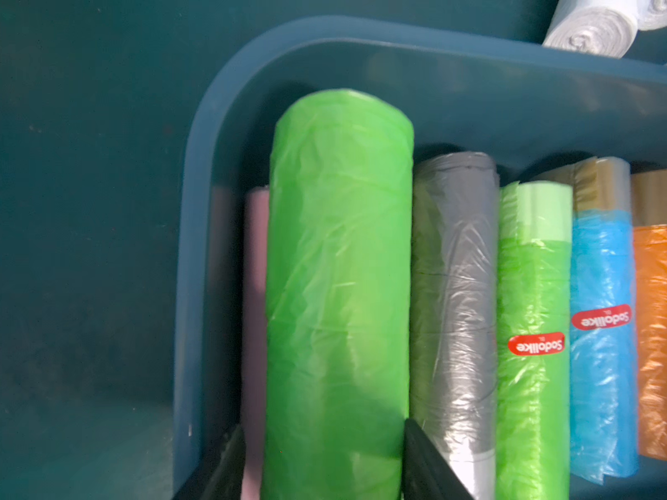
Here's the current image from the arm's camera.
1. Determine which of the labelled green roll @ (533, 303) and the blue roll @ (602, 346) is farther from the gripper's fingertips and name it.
blue roll
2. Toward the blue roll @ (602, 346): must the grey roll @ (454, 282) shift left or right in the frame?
right
